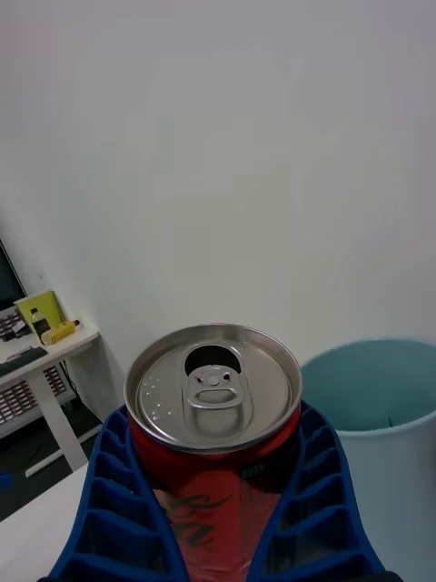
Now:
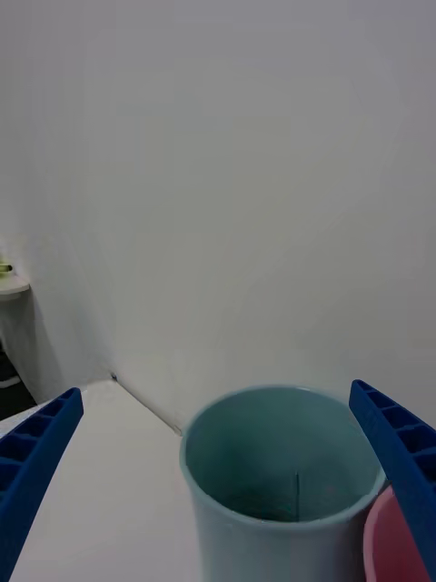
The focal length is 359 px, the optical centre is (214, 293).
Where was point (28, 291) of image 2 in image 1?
[98, 339]
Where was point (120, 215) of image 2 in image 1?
[171, 242]
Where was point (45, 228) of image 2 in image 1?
[104, 276]
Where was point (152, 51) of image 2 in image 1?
[171, 99]
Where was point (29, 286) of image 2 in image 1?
[98, 334]
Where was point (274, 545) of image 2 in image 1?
[381, 451]
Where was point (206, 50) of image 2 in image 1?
[217, 85]
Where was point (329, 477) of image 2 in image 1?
[418, 413]
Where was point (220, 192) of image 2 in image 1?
[256, 195]
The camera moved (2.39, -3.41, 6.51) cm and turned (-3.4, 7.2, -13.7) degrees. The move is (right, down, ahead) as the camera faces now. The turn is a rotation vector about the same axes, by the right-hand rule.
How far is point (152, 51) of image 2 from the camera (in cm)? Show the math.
In image 1: (171, 99)
Lens distortion: too large to triangulate
Depth by eye ≈ 46.0 cm
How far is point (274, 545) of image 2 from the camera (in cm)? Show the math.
In image 1: (381, 451)
Lens distortion: small
Without the rotation = (381, 451) rotated by (3.4, -7.2, 13.7) degrees = (290, 448)
Parallax in y = 448 - 545 = -97 px
Pixels from centre = 448 - 293 = 155 px
Depth = (focal length · move down - pixels from centre · move ahead) / parallax = (359 · (-3.41) - 155 · 6.51) / (-97) = (-1224.19 - 1009.05) / (-97) = -2233.24 / (-97) = 23.0 cm
